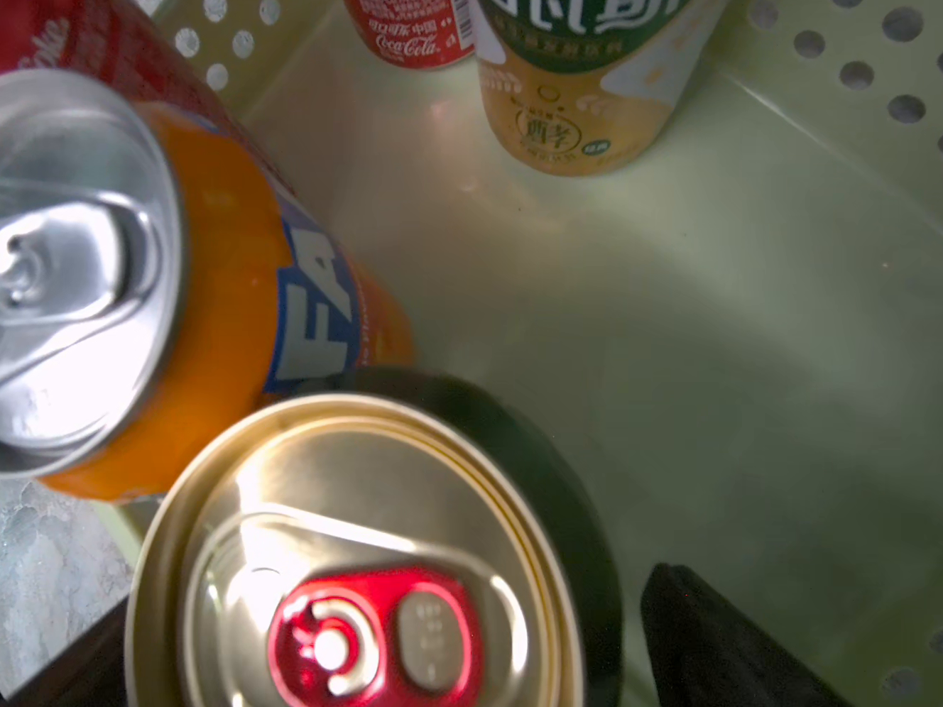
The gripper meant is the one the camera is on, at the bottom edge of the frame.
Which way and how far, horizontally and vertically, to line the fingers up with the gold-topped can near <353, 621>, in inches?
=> Go 0.5 inches to the left and 1.4 inches up.
